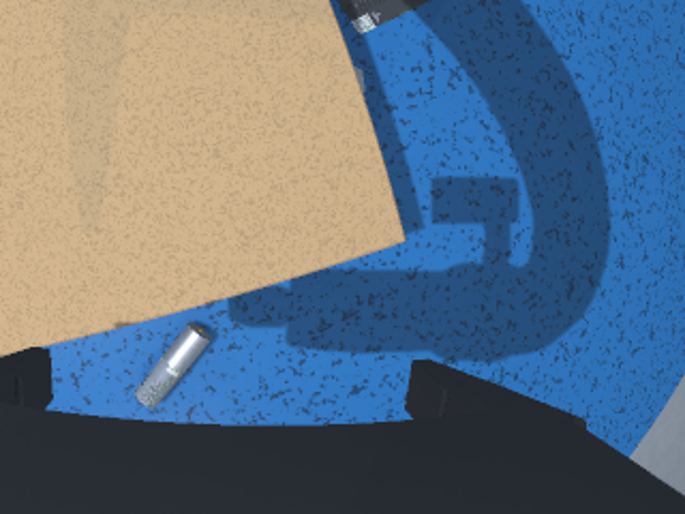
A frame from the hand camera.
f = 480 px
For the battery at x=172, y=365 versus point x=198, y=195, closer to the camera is point x=198, y=195.
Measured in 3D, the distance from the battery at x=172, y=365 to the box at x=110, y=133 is 13.0 cm.
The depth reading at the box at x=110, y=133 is 14.2 cm.
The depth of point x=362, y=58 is 24.6 cm.
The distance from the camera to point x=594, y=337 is 30.5 cm.
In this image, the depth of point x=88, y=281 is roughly 14.6 cm.
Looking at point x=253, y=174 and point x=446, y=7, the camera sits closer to point x=253, y=174.
